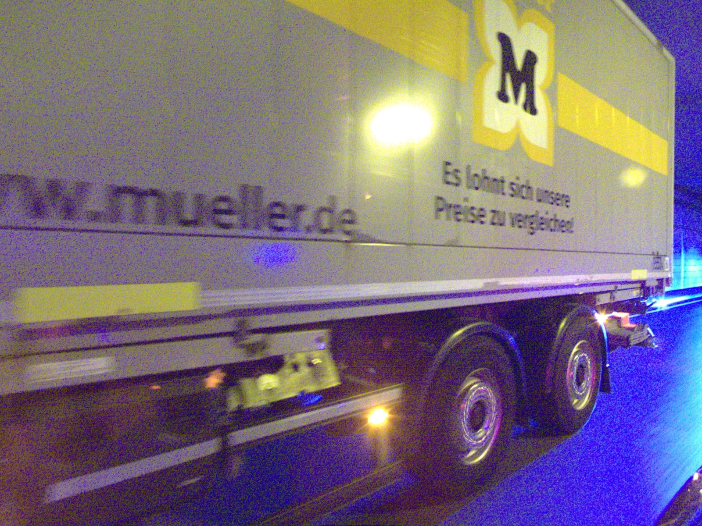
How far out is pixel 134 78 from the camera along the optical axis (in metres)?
1.28

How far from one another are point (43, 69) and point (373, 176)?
122 centimetres

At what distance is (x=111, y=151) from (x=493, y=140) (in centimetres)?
202

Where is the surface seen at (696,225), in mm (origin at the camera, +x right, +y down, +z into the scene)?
(17105, -1766, 21236)

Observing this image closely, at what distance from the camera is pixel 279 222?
1.66 meters

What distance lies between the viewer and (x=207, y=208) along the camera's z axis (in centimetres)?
157

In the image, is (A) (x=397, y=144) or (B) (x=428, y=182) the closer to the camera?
(A) (x=397, y=144)

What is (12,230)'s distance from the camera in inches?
46.8

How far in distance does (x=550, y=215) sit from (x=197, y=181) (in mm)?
2552

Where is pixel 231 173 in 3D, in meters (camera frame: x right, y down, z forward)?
(-0.41, -0.30, 1.52)

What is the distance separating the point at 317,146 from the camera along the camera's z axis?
1.74 m

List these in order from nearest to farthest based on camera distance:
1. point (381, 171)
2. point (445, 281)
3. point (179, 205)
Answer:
point (179, 205), point (381, 171), point (445, 281)

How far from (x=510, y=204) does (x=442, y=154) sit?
74 centimetres

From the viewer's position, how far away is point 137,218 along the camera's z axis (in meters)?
1.49

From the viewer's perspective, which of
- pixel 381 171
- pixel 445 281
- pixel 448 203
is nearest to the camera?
pixel 381 171

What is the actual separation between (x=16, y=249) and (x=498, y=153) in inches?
98.9

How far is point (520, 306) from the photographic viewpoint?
362 centimetres

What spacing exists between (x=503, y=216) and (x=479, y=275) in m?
0.45

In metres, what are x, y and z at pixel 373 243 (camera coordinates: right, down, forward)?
(0.10, -0.09, 1.99)

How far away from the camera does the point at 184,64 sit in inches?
53.5

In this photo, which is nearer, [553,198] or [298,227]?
[298,227]

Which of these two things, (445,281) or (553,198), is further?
(553,198)

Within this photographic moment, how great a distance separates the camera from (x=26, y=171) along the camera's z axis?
118cm
